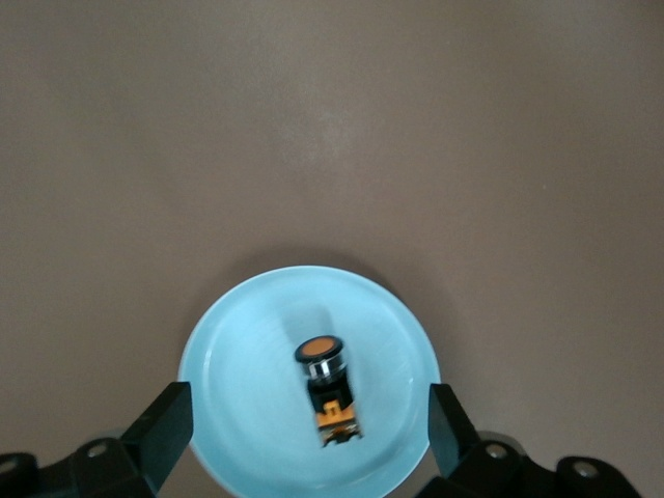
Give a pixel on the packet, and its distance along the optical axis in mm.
Packet not found.

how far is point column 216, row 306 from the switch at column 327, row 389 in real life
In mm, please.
95

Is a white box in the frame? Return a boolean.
False

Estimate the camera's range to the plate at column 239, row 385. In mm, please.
299

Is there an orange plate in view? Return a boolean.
False

